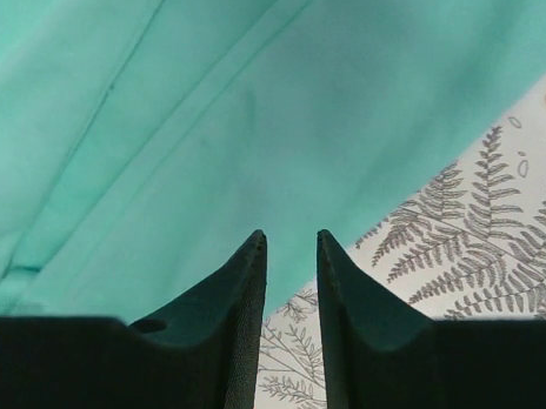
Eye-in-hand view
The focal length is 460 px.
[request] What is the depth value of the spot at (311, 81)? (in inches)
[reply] 8 in
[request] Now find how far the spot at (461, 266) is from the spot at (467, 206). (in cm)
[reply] 3 cm
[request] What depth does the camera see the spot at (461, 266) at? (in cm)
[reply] 23 cm
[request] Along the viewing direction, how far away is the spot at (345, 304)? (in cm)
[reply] 9 cm
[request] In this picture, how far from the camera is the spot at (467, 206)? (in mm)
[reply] 215 mm
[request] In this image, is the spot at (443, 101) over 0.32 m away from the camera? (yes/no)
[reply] no
